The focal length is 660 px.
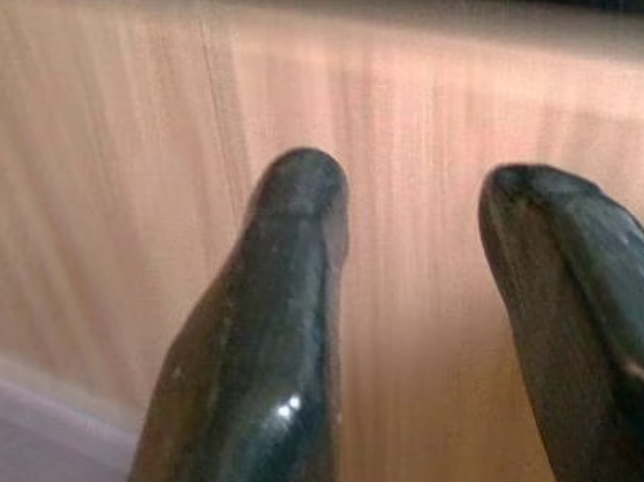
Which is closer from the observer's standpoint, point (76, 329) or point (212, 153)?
point (212, 153)

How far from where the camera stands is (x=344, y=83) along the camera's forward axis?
41.2 cm

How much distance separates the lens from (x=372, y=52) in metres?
0.390

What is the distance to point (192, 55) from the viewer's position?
46.3 centimetres

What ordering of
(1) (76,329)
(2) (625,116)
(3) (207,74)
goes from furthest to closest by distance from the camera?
(1) (76,329), (3) (207,74), (2) (625,116)

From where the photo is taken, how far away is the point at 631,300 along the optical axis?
6.2 centimetres

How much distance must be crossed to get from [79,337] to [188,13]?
1.716 ft

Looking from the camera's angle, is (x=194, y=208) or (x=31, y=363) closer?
(x=194, y=208)

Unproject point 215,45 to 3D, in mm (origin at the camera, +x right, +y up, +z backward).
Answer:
(-74, 136, -446)

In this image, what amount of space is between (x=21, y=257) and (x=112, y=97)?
33.8 cm

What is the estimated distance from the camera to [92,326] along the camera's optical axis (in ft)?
2.619

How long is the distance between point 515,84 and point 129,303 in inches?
20.18

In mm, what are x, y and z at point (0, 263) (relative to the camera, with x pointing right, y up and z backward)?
(-396, -27, -817)

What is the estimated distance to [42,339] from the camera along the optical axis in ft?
2.904

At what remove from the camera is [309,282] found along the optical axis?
0.065 metres

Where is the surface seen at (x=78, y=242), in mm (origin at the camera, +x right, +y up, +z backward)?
(-259, -1, -702)

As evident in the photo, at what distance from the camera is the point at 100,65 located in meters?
0.516

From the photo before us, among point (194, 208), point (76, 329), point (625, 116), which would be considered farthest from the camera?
point (76, 329)

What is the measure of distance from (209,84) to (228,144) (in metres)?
0.049

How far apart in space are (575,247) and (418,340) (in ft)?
1.540

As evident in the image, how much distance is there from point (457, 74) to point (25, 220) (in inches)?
21.41

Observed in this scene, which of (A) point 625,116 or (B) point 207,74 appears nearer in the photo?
(A) point 625,116

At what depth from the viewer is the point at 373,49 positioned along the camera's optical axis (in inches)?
15.26
